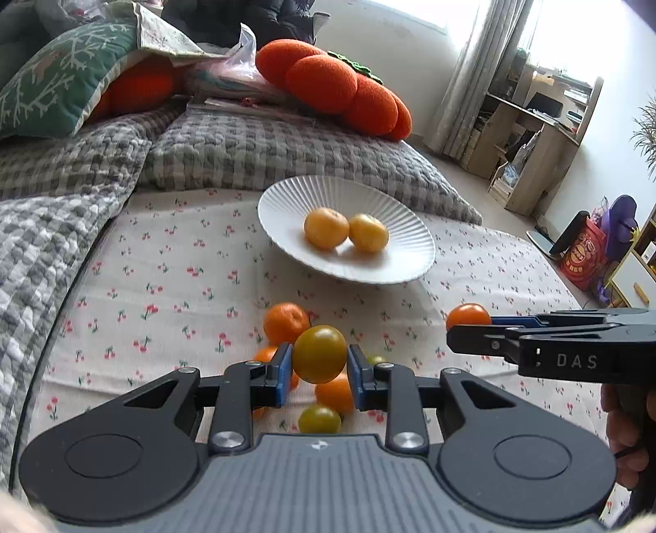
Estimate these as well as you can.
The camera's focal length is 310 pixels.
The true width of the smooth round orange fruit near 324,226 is 5.0cm.
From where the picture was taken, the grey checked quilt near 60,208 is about 23.7cm away.
